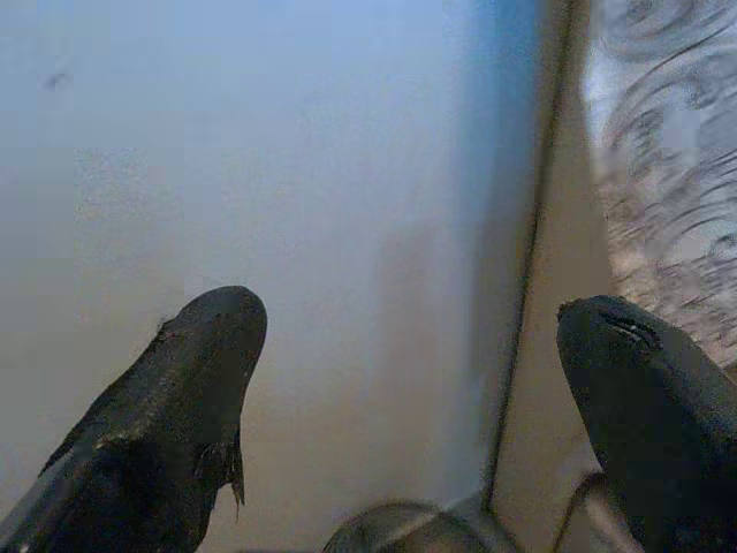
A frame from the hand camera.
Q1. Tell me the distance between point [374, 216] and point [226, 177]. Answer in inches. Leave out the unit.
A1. 5.1

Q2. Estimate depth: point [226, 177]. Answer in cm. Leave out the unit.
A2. 32.8

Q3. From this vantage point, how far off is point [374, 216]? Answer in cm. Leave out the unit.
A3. 40.3

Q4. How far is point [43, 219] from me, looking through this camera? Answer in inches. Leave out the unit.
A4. 11.3

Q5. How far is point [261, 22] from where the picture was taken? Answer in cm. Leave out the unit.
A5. 29.2

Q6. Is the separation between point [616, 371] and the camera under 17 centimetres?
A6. yep

